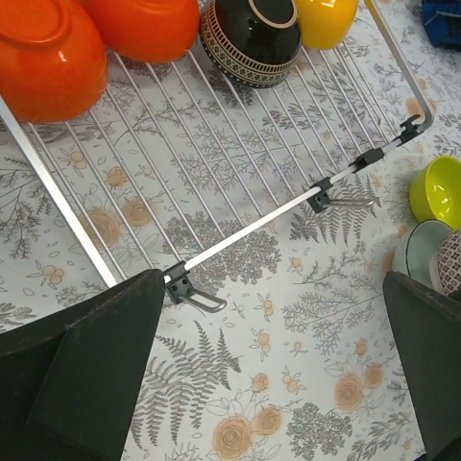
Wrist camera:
**Pushing the orange bowl @ (41, 55) from its right side in the image, would it travel toward the edge or the middle of the photo?
[1] the middle
[2] the edge**
2

**In standard image coordinates, is the x value of the orange bowl @ (41, 55) less than half the image width?
[1] no
[2] yes**
2

